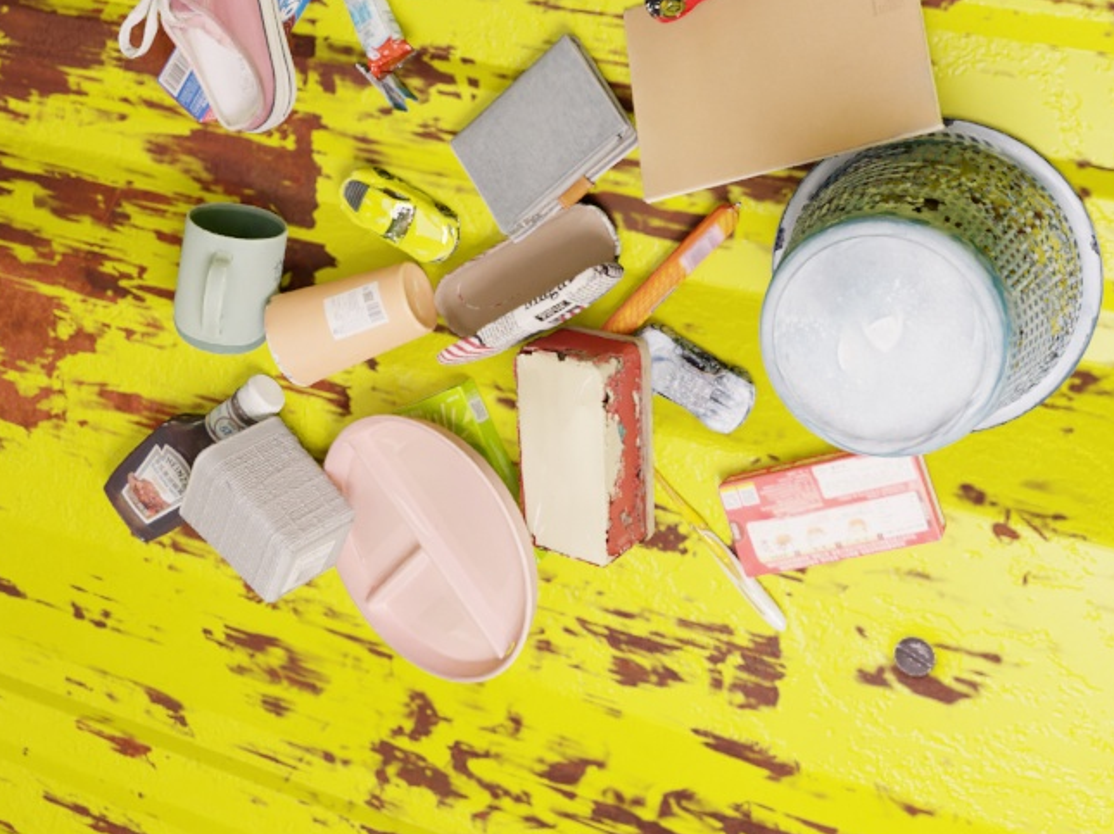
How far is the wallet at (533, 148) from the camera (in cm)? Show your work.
Edges: (475, 188), (609, 86)
Actual span ≈ 12.6 cm
Apparent span = √((609 − 475)² + (188 − 86)²) = 168 px
Focal length ≈ 1580 px
Depth = focal length × actual span / apparent span = 1580 × 12.6 / 168 = 118.5 cm
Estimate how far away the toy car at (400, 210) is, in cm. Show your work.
Edges: (344, 179), (456, 248)
Actual span ≈ 10.4 cm
Apparent span = √((456 − 344)² + (248 − 179)²) = 132 px
Depth = focal length × actual span / apparent span = 1580 × 10.4 / 132 = 124.5 cm
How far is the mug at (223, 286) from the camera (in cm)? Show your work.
Edges: (228, 201), (228, 353)
Actual span ≈ 12.3 cm
Apparent span = 353 − 201 = 152 px
Depth = focal length × actual span / apparent span = 1580 × 12.3 / 152 = 127.9 cm
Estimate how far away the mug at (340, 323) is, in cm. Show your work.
Edges: (266, 346), (434, 303)
Actual span ≈ 13.8 cm
Apparent span = √((434 − 266)² + (346 − 303)²) = 173 px
Depth = focal length × actual span / apparent span = 1580 × 13.8 / 173 = 126.0 cm
